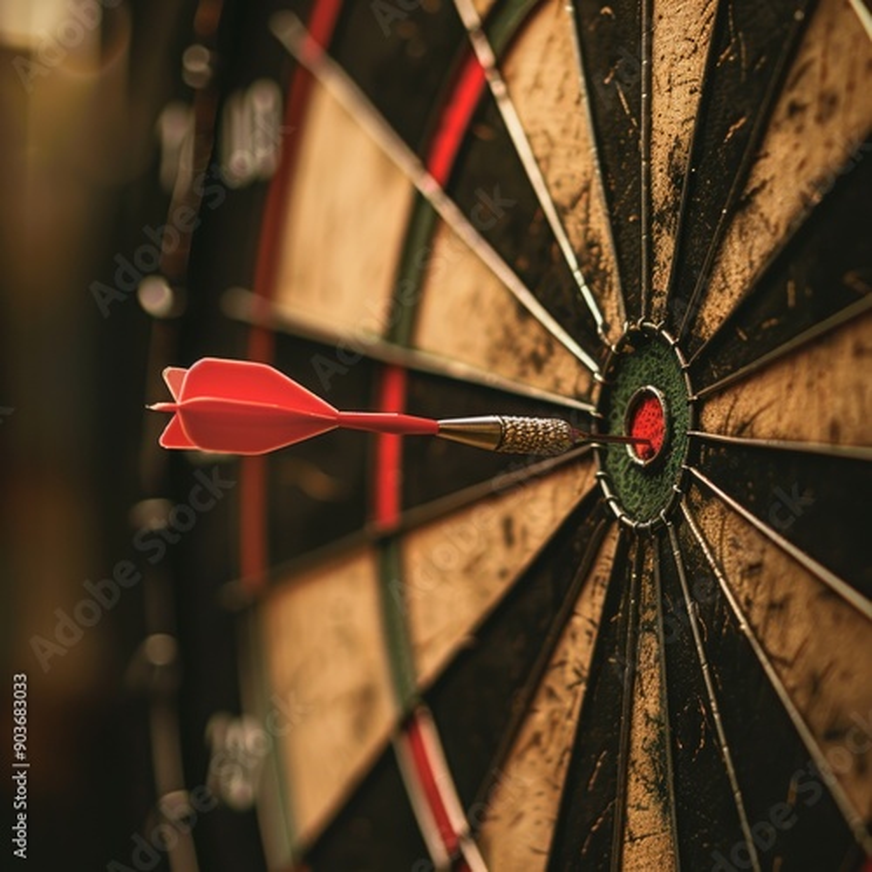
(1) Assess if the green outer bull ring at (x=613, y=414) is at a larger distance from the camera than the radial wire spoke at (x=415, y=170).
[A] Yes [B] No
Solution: [B] No
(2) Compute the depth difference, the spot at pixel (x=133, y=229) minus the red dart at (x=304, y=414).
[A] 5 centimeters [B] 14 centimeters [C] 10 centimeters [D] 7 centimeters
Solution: [B] 14 centimeters
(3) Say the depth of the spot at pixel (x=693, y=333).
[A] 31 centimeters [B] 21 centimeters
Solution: [A] 31 centimeters
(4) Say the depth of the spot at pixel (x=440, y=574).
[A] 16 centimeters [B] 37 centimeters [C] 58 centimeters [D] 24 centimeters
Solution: [B] 37 centimeters
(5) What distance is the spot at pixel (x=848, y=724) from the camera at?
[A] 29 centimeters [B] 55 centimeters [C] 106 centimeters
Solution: [A] 29 centimeters
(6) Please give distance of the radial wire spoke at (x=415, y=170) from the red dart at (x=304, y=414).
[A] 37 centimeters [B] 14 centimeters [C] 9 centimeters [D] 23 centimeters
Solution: [C] 9 centimeters
